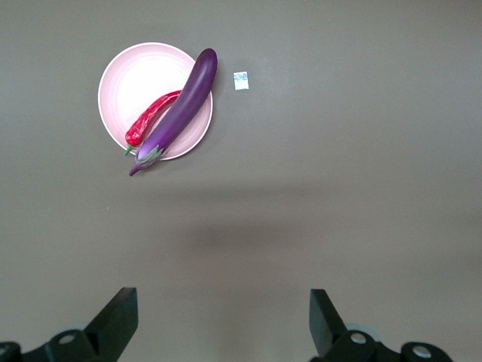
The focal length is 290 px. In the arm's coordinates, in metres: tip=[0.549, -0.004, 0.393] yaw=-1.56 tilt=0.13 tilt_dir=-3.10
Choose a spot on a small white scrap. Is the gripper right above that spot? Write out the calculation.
Small white scrap: pixel (242, 80)
Going straight down, the gripper lands at: (236, 171)
Error right in the picture ≈ 0.014 m
Error up in the picture ≈ 0.165 m
Picture right, in the arm's axes = (cos(yaw), sin(yaw)) = (cos(-1.56), sin(-1.56)) = (0.011, -1.000)
Picture up, in the arm's axes = (-sin(yaw), cos(yaw)) = (1.000, 0.011)
Move = error right × picture right + error up × picture up = 0.014 × (0.011, -1.000) + 0.165 × (1.000, 0.011) = (0.165, -0.012) m
Target = tip + move = (0.549, -0.004) + (0.165, -0.012) = (0.714, -0.016) m
Length of the move = √(0.165² + (-0.012)²) = 0.165 m
Lined up (within 0.02 m)? 0.165 ≥ 0.02, so no
